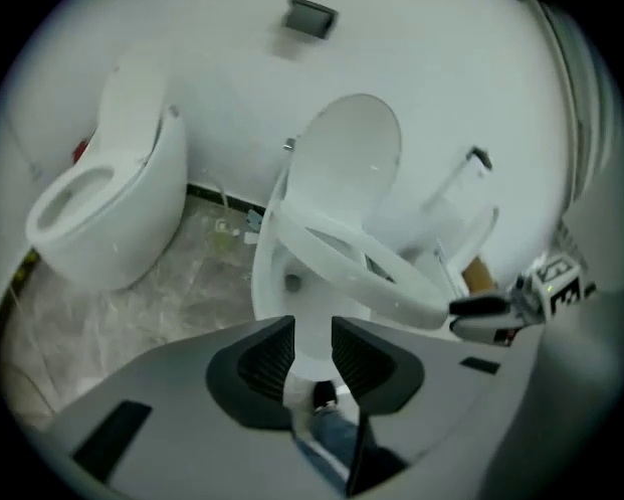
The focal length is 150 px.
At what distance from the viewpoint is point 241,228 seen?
2.767 ft

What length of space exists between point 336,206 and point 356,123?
274 mm

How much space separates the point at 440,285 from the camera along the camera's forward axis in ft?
2.56

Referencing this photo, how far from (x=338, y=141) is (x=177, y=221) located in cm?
77.3

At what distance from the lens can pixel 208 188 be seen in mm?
781

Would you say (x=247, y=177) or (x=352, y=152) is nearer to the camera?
(x=352, y=152)

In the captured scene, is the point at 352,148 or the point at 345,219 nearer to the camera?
the point at 352,148

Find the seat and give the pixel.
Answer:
(363, 269)

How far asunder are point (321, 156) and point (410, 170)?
0.62 metres

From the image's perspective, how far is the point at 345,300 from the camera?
1.469 ft

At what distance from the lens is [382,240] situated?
111.8 centimetres

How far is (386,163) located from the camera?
0.43 meters

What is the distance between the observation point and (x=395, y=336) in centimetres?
7.3

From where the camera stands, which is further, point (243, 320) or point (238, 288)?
point (238, 288)

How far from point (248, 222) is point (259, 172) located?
0.31 meters

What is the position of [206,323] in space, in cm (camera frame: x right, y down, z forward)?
(-40.5, 28.6, 48.3)

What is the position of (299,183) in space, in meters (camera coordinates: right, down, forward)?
(-0.038, -0.209, 0.450)

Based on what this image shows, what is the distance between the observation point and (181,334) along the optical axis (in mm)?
418
